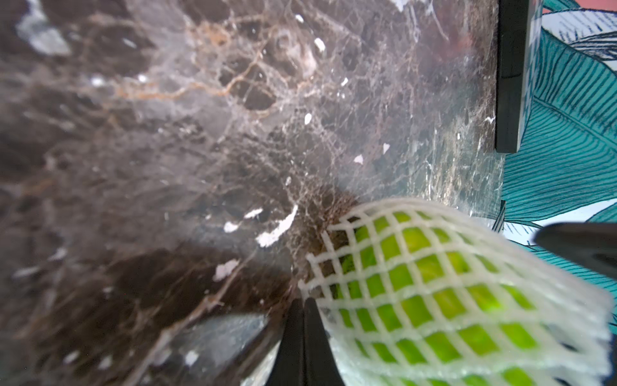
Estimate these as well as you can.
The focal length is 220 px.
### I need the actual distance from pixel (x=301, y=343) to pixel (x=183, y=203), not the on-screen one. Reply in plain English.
Looks like 55 millimetres.

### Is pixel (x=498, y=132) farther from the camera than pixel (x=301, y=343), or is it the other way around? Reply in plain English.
pixel (x=498, y=132)

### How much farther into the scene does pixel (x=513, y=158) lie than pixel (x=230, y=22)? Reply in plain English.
I'd say 424 millimetres.

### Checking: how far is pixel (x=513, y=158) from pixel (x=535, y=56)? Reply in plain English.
Best guess: 219 millimetres.

